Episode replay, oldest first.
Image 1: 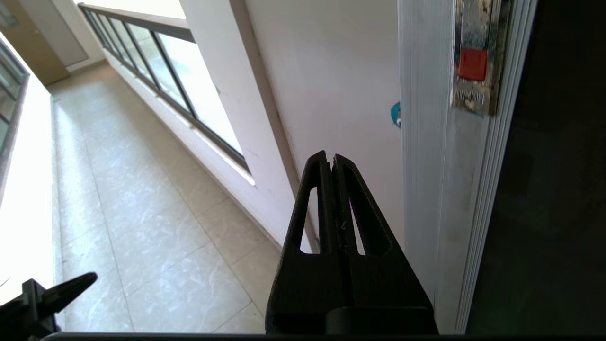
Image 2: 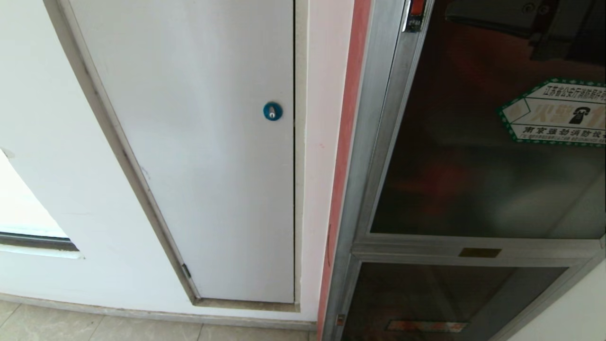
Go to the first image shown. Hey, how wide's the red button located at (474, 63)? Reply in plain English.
Roughly 1.3 centimeters.
